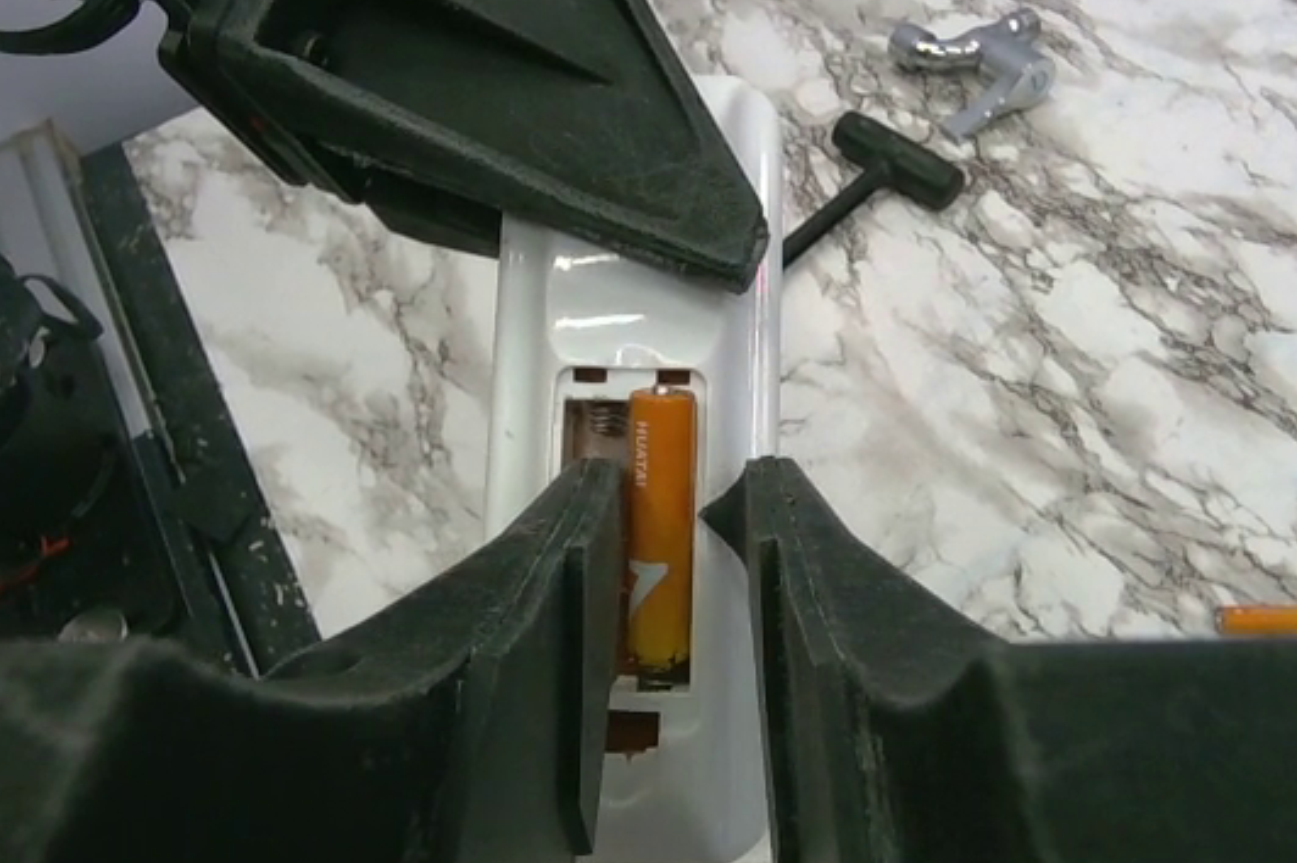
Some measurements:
A ruler laid along the orange battery at pixel (659, 557) would read about 5 cm.
